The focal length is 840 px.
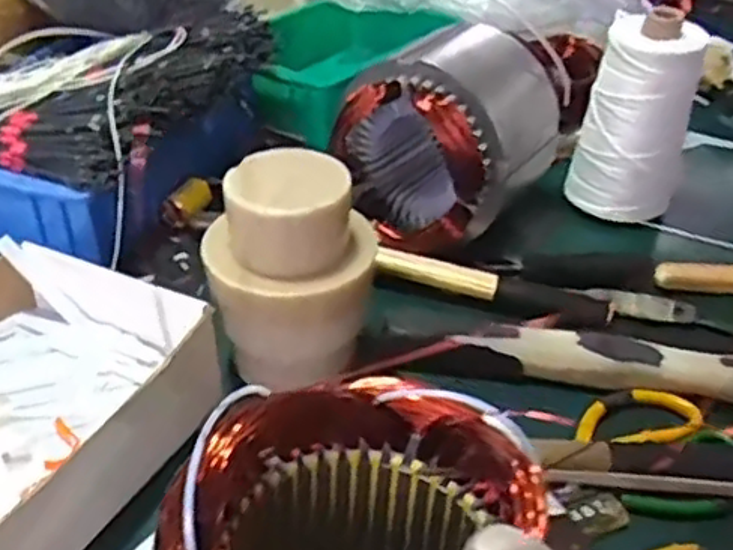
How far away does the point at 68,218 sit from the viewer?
0.674 meters

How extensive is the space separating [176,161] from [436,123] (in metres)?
0.277

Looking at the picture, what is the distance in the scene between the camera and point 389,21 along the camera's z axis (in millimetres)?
1053

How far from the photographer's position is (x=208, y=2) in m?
0.828

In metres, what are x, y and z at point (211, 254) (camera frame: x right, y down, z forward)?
(-0.100, -0.012, 0.540)

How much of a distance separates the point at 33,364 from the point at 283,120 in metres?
0.427

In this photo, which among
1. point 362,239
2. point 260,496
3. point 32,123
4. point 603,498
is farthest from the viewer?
point 32,123

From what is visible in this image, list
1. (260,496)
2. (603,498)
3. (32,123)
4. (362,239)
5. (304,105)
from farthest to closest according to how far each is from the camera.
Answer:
1. (304,105)
2. (32,123)
3. (362,239)
4. (603,498)
5. (260,496)

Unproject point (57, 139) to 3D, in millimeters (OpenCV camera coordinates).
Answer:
(-244, -106, 666)

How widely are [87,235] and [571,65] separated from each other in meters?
0.523

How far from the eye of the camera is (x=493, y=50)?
28.45 inches

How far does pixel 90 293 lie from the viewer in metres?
0.592

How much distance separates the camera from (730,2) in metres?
1.218

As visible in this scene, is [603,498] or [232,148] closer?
[603,498]

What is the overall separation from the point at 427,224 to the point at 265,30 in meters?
0.263

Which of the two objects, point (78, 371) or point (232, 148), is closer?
point (78, 371)

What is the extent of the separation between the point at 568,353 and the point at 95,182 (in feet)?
1.230

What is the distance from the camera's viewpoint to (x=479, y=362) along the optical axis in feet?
1.983

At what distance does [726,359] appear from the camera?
0.587 meters

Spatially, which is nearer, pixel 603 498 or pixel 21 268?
pixel 603 498

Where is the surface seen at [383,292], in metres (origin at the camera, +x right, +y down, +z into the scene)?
(0.013, 0.015, 0.689)

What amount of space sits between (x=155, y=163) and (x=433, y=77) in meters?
0.282

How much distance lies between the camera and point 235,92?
0.737 meters
